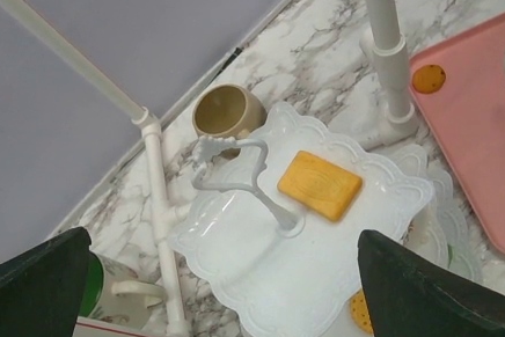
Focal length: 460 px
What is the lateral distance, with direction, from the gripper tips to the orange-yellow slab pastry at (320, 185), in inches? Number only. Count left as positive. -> -2.4
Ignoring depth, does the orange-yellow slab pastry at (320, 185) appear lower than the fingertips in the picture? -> no
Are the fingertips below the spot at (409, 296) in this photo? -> no
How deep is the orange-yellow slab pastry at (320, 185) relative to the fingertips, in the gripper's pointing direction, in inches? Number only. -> 4.8
